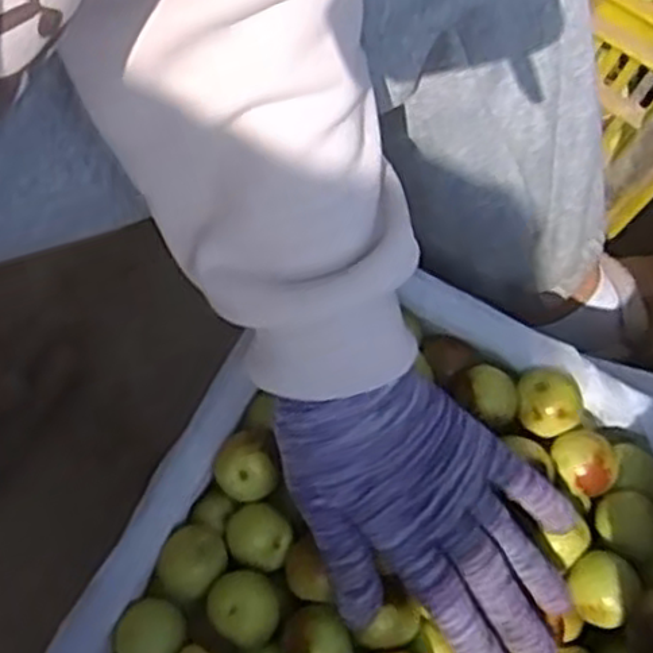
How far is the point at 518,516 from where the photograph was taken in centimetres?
46.6

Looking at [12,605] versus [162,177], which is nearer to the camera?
[162,177]

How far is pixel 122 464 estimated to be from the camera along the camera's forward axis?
695 millimetres

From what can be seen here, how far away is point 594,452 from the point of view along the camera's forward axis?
497mm

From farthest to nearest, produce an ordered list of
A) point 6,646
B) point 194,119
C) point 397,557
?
point 6,646
point 397,557
point 194,119

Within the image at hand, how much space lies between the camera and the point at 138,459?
0.700 metres

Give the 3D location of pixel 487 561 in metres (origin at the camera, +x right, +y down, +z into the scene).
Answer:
(0.074, 0.107, 0.448)

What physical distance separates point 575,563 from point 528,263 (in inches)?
7.80

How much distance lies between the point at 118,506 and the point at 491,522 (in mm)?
328

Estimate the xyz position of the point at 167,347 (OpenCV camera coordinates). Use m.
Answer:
(-0.129, 0.015, 0.725)

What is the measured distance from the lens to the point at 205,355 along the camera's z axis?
28.49 inches

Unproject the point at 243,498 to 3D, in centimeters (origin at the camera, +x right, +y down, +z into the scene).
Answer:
(-4.4, 8.6, 47.8)

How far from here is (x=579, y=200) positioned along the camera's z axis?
0.567m

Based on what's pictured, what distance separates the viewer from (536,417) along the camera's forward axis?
0.511 m

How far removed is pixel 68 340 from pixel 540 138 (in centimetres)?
40.4

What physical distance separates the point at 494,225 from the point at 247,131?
0.818ft

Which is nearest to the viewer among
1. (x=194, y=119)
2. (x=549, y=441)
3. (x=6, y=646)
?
(x=194, y=119)

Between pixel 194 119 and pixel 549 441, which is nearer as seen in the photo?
pixel 194 119

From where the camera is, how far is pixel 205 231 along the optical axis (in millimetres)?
402

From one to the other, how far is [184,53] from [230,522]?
0.250m

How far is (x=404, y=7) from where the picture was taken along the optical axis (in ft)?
1.414

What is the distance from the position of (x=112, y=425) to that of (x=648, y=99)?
477 millimetres
